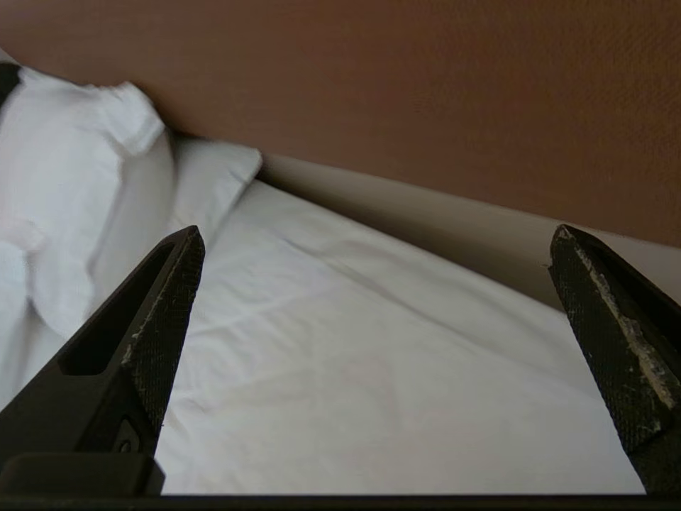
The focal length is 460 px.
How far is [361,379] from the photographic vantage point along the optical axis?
552 mm

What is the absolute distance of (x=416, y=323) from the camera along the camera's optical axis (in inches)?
22.03

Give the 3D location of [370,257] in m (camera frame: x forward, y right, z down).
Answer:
(0.657, 0.043, 0.004)

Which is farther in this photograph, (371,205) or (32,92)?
(32,92)

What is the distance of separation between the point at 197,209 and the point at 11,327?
0.331 m

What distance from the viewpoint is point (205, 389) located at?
66.8cm

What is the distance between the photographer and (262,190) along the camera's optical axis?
87.9cm

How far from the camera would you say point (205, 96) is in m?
0.561

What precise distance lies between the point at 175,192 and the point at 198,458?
42.9 centimetres

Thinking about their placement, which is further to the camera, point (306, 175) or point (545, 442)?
point (306, 175)

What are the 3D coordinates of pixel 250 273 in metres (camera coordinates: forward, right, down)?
(0.755, -0.148, 0.030)

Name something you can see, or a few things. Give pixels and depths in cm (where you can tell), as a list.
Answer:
- white sheet (349, 369): 56.7 cm
- brown headboard (455, 93)

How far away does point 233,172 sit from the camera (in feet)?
2.758

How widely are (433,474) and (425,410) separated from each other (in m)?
0.064

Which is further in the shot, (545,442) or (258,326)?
(258,326)

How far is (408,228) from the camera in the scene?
2.184 feet

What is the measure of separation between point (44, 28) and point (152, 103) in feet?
0.869

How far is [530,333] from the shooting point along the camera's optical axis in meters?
0.488
